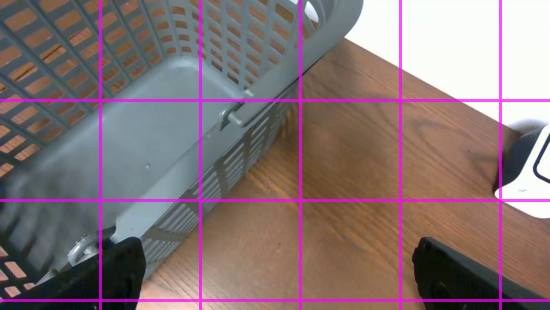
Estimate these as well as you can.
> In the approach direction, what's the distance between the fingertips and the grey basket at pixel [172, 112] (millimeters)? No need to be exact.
369 millimeters
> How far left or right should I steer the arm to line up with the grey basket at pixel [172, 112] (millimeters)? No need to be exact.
173 millimeters left
